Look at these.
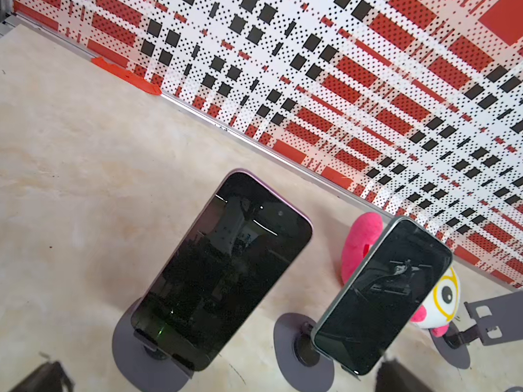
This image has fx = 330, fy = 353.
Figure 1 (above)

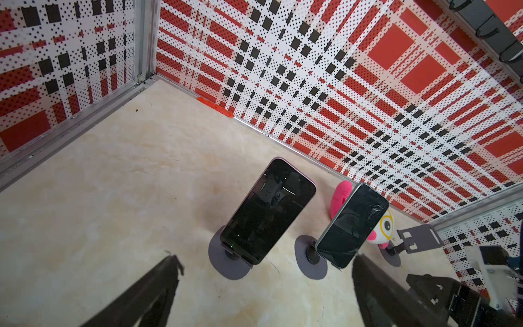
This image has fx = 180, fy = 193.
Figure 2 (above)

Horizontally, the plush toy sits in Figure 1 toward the right.
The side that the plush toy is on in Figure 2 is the right.
